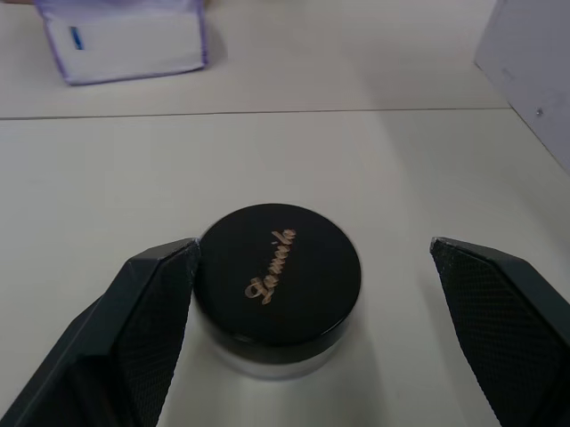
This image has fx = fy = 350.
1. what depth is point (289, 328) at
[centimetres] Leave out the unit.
8.9
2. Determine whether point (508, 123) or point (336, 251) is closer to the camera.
point (336, 251)
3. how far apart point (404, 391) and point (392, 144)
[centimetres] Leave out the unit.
14.2
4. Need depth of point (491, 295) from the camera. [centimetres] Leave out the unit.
7.2
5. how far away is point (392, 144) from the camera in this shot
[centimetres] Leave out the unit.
20.6
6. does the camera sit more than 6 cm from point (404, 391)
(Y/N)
Y
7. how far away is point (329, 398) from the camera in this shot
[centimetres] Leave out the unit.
10.2
